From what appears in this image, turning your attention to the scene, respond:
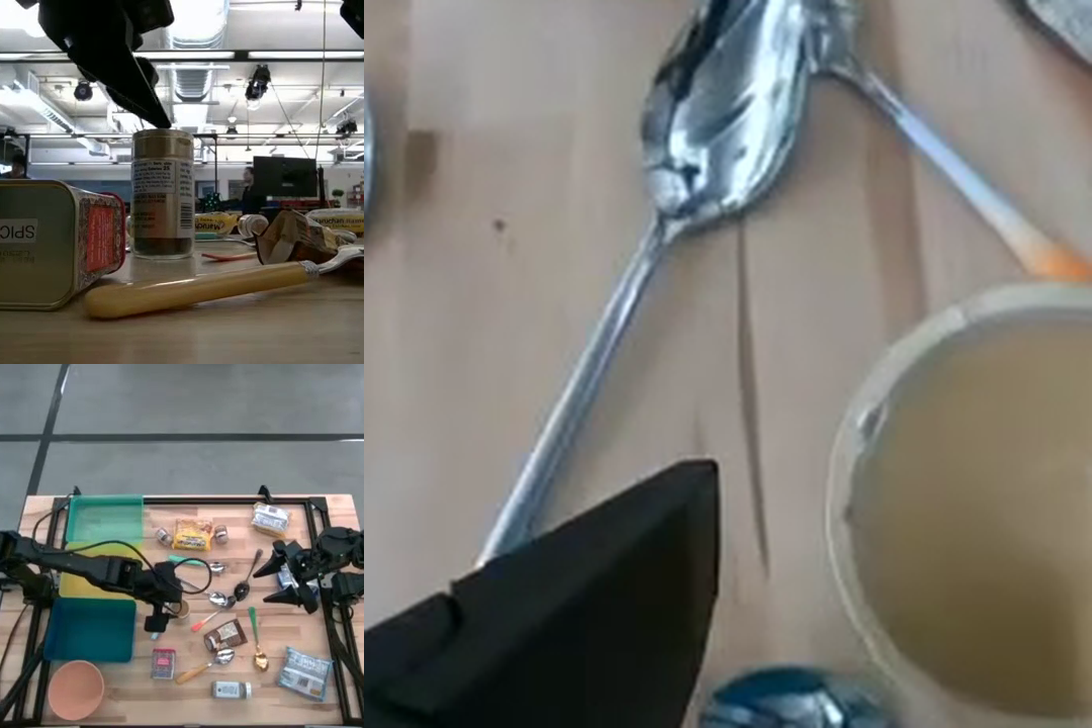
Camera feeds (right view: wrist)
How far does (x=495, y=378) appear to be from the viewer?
26.5 cm

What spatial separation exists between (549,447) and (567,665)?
180 millimetres

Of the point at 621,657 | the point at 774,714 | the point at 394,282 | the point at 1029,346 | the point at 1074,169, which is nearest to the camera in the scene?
the point at 621,657

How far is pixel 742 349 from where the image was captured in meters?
0.253

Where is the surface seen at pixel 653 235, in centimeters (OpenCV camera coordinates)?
(-1.7, -3.2, 26.2)

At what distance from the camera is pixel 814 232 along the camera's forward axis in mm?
256

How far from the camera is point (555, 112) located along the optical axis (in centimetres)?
28.2

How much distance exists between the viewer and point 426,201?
283mm

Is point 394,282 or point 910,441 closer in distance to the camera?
point 910,441

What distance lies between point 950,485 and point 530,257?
0.556 feet

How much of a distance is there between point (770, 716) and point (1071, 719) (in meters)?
0.111

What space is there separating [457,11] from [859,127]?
0.386 feet

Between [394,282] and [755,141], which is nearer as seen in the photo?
[755,141]

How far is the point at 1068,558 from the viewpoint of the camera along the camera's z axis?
0.120m

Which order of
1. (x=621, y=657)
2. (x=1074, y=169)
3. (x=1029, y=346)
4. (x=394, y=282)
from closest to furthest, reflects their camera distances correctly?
(x=621, y=657) < (x=1029, y=346) < (x=1074, y=169) < (x=394, y=282)

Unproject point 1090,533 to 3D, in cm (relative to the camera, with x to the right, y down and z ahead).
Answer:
(4.4, 2.1, 12.0)

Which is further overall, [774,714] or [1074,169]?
[1074,169]

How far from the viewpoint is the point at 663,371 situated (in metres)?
0.256

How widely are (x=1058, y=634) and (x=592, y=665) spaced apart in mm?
61

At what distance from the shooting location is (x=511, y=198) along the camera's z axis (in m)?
0.278

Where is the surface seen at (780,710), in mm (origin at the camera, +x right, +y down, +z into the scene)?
(11, 71, 216)

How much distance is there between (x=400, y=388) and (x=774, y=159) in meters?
0.106

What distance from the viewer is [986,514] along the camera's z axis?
0.407 ft
